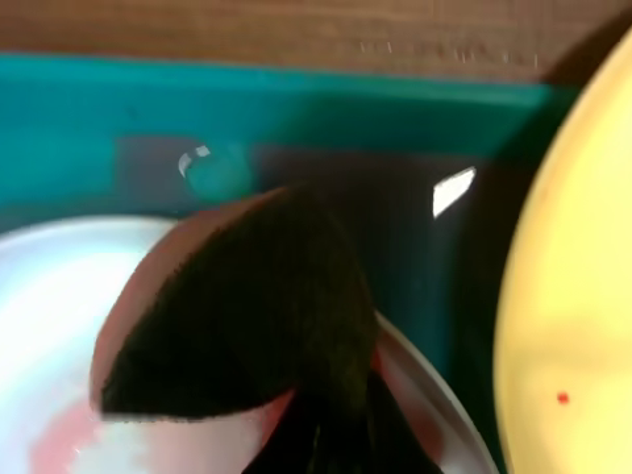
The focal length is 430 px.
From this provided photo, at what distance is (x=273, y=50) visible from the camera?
12.4 cm

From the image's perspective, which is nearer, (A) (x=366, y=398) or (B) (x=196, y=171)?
(A) (x=366, y=398)

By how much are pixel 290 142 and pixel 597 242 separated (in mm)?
84

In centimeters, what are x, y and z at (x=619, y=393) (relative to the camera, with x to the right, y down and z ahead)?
(7.7, 4.0, 10.3)

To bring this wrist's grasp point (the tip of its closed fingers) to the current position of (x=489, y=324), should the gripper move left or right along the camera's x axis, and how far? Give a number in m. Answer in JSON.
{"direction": "right", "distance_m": 0.043}

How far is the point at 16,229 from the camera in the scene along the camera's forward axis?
134 millimetres

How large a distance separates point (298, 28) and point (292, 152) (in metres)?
0.04

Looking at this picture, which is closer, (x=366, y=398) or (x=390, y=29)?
(x=366, y=398)

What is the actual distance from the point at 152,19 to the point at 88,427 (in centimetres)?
12.3

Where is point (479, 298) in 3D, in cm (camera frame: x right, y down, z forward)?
(4.6, 1.7, 11.6)

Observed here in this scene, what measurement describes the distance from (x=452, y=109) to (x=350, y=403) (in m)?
0.07

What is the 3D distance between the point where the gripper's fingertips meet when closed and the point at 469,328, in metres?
0.04

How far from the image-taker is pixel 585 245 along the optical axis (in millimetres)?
100

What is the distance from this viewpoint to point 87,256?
0.11 meters

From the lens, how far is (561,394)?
103 millimetres

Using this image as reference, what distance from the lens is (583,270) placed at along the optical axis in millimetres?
101

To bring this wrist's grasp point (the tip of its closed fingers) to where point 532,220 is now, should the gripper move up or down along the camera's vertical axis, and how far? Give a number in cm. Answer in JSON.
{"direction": "up", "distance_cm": 3.8}

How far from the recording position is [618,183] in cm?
9.7

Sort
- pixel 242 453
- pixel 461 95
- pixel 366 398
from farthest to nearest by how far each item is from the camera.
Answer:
pixel 242 453 → pixel 461 95 → pixel 366 398

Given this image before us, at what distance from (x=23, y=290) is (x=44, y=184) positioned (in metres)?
0.03

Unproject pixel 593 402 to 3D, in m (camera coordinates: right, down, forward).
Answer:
(0.071, 0.042, 0.104)

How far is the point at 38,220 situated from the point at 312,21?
0.330 ft

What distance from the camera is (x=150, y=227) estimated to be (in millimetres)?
105

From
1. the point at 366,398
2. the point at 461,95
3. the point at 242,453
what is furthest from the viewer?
the point at 242,453

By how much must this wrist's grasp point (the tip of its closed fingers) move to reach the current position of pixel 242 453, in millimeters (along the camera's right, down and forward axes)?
(-27, 28, 29)

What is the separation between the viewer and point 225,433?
0.408ft

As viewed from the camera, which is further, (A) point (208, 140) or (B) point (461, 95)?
(A) point (208, 140)
